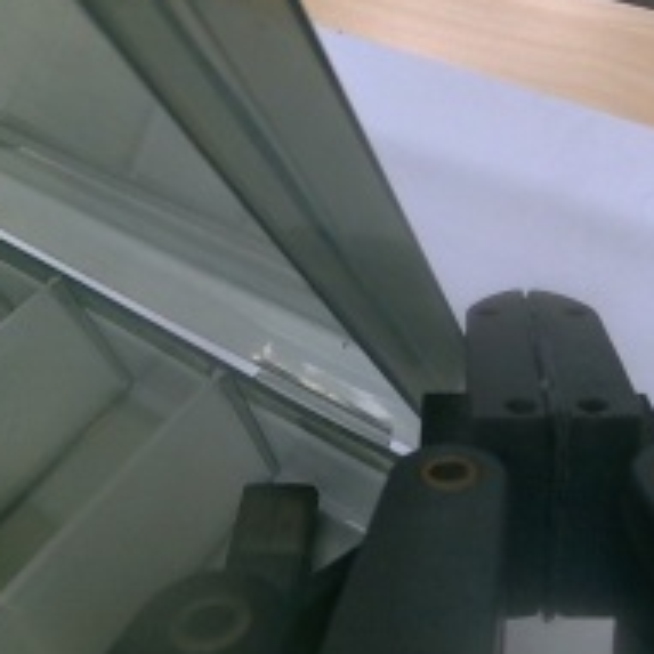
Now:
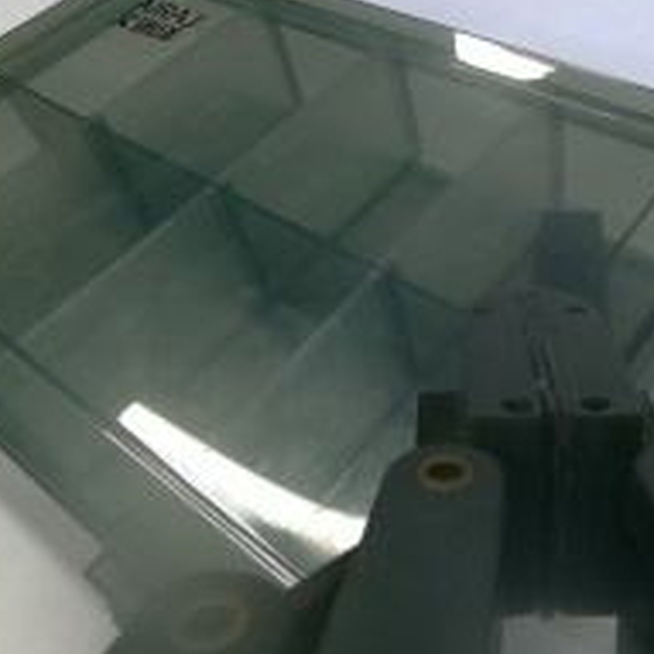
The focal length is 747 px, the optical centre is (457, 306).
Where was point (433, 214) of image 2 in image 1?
[21, 571]
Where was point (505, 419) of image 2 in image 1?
on the gripper
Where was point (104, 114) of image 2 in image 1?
out of view
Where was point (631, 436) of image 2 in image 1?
on the gripper
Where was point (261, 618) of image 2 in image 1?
on the gripper
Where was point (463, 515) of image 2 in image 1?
on the gripper
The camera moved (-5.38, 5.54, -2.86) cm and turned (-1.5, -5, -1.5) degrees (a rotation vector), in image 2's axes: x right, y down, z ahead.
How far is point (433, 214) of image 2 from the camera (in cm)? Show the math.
Same point in image 1: (21, 571)
Lens distortion: small
With the camera's turn undone = (21, 571) rotated by (1.5, 5, 1.5) degrees = (102, 528)
Shift in x = 102 - 433 = -331 px
Pixels from centre = 102 - 457 = -355 px
Depth = (focal length * move right - pixels from centre * move ahead) / shift = (747 * (-5.38) - (-355) * (-2.86)) / (-331) = (-4018.86 - 1015.3) / (-331) = -5034.16 / (-331) = 15.2 cm
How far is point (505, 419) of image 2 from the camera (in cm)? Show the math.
Same point in image 1: it moves with the camera, so can't triangulate
Estimated depth ≈ 7.7 cm
